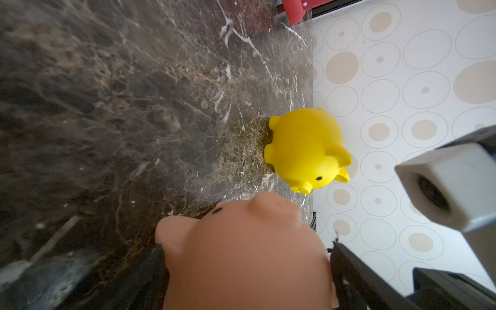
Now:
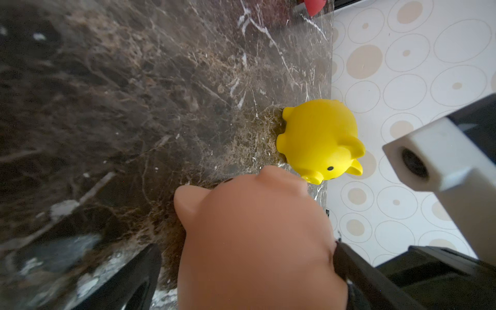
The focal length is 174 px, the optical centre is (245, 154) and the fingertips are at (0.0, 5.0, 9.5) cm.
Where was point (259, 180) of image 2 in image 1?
[251, 212]
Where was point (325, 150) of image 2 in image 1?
[313, 161]
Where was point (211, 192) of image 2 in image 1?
[198, 224]
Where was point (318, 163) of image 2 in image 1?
[307, 174]
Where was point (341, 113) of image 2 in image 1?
[326, 122]
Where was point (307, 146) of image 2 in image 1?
[295, 157]
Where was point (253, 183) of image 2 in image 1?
[245, 215]
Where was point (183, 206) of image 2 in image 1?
[165, 243]
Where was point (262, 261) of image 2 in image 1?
out of view
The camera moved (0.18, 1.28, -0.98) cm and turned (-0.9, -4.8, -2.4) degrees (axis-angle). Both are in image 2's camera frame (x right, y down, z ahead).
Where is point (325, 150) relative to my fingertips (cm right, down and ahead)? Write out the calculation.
Same point in image 1: (313, 161)
Lens distortion: small, but non-square pixels can throw off triangulation
Depth ≈ 21.9 cm
Right of the camera = (x - centre x) * depth / focal length = (325 - 245) * 21.9 / 174 = 10.1 cm
Down from the camera = (y - centre y) * depth / focal length = (150 - 154) * 21.9 / 174 = -0.5 cm
From the fingertips = (right, down, depth) - fingertips = (10.1, -0.5, 21.9) - (0.0, 5.0, 9.5) = (10.1, -5.5, 12.4) cm
Between the fingers? no
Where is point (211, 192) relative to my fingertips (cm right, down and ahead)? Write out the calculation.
Same point in image 1: (198, 224)
Lens distortion: small
Without the rotation = (198, 224) rotated by (0.9, 4.8, 2.4) degrees = (211, 218)
Disparity in y = 218 - 192 = 26 px
Pixels from centre = 218 - 154 = 64 px
Depth = (focal length * move down - pixels from centre * move ahead) / disparity = (174 * 1.28 - 64 * (-0.98)) / 26 = (222.72 - (-62.72)) / 26 = 285.44 / 26 = 11.0 cm
Right of the camera ≈ -2.1 cm
Down from the camera ≈ 2.2 cm
From the fingertips = (right, down, depth) - fingertips = (-2.1, 2.2, 11.0) - (0.0, 5.0, 9.5) = (-2.1, -2.8, 1.5) cm
Between the fingers? no
